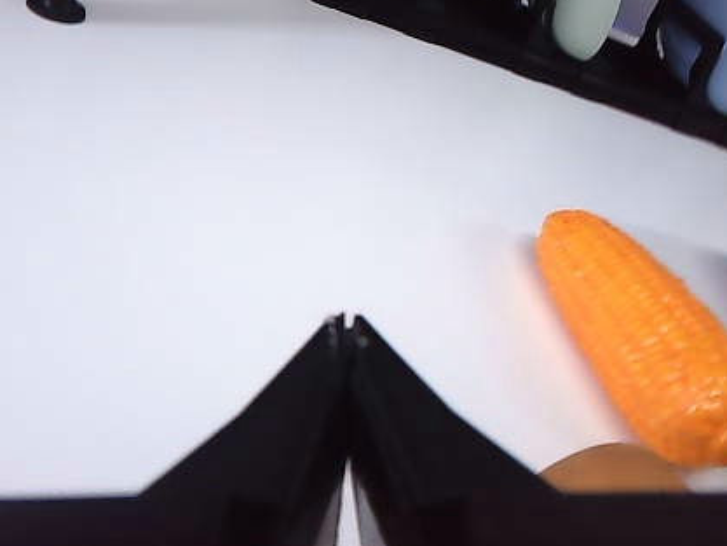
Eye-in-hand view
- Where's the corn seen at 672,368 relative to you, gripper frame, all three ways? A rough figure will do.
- 119 millimeters to the right, 94 millimeters down, 133 millimeters forward
